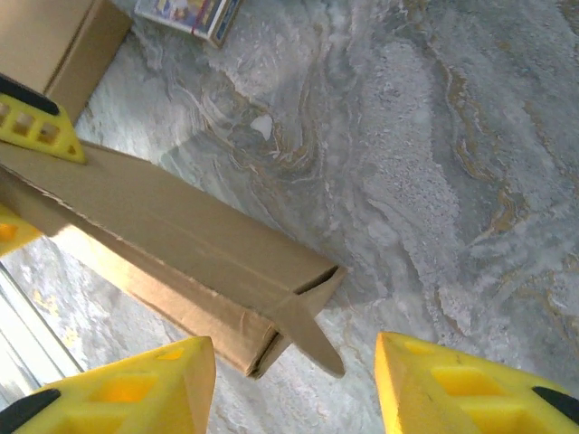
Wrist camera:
[request] How far across, left or right, is the box at 59,44 from the jaws? Reply in plain English.
[reply] The side-to-side move that centers the gripper on the box at 59,44 is 8.2 in to the left.
[request] What is the up/down distance the TCP must travel in the tool frame to align with the box at 59,44? Reply in plain English.
[reply] In the wrist view, the vertical jog that puts the tool tip in line with the box at 59,44 is 3.1 in up.
[request] fingertips to the box at 59,44, forward component along the gripper's axis only? Reply in plain English.
[reply] Projected onto the approach axis, the distance from the fingertips to the box at 59,44 comes to 11.1 in.
